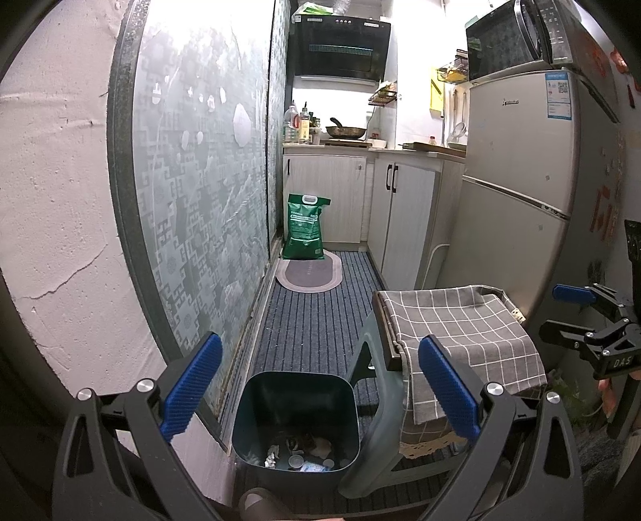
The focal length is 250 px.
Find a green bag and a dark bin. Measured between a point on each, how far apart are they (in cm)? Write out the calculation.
Green bag: pixel (303, 245), depth ≈ 157.4 cm
Dark bin: pixel (279, 402), depth ≈ 51.5 cm
Difference in the image plane ≈ 45.6 cm
Depth difference = 157.4 − 51.5 = 105.9 cm
Total distance = √(difference in the image plane² + depth difference²) = √(45.6² + 105.9²) = 115.3 cm
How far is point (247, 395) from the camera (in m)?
0.443
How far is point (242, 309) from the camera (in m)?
0.794
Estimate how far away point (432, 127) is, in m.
1.330
